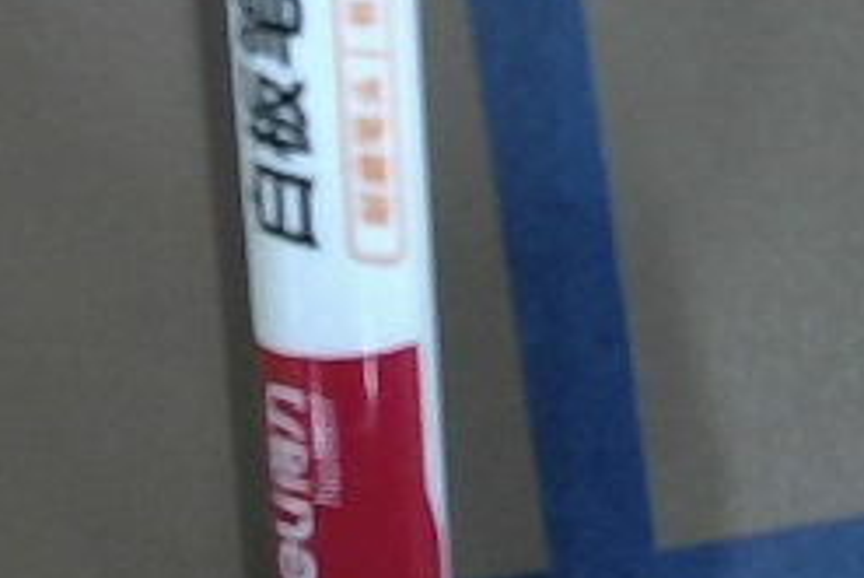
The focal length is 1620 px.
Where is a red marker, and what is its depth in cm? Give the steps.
Position in the image: (316, 131)
Edges: (236, 117), (421, 104)
Span in the image = sqrt((421 - 236)^2 + (117 - 104)^2) = 185 px
Real span: about 1.5 cm
Depth = focal length * real span / span in the image = 1620 * 1.5 / 185 = 13.1 cm
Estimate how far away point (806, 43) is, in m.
0.145
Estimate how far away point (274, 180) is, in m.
0.129
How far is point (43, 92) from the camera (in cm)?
14.1
